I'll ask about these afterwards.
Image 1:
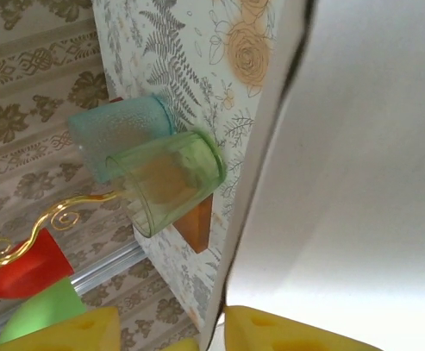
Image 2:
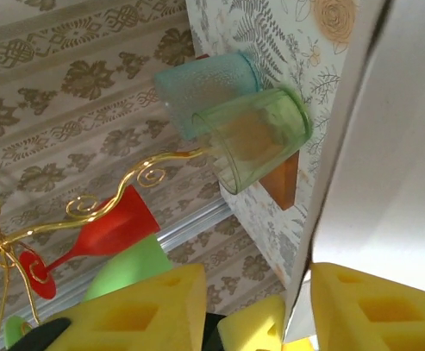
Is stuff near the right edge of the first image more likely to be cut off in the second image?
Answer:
Yes.
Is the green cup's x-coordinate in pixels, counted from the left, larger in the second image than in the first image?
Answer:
Yes.
